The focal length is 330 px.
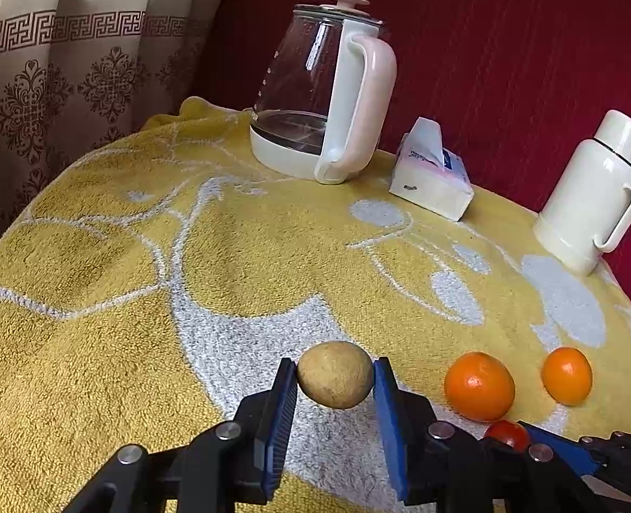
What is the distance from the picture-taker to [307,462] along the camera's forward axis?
0.12 metres

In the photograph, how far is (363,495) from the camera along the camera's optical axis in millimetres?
114

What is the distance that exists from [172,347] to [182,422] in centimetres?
4.1

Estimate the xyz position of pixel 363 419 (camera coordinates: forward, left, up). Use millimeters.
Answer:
(147, -23, -79)

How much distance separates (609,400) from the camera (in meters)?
0.18

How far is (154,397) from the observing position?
0.13 metres

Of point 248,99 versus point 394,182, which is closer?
point 394,182

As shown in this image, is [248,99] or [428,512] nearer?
[428,512]

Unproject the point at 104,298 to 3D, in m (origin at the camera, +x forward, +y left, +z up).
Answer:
(0.161, 0.121, -0.021)

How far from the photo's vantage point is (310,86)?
311 mm

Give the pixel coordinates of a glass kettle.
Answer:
(327, 93)

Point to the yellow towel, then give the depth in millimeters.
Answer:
[122,261], 187 millimeters

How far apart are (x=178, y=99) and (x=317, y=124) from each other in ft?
2.12

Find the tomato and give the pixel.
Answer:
(507, 434)

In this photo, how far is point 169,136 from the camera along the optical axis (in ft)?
1.04

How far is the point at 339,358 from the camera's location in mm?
112

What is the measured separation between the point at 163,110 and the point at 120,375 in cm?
75.5

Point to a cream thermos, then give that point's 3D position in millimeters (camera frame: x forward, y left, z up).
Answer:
(592,196), at (330, -372, 91)

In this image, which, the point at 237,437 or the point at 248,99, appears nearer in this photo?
the point at 237,437

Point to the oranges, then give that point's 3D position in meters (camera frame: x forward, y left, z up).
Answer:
(480, 387), at (0.145, -0.084, -0.066)

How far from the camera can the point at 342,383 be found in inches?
4.27

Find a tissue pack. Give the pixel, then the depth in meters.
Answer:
(430, 180), 0.350 meters

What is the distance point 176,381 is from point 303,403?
2.43 inches
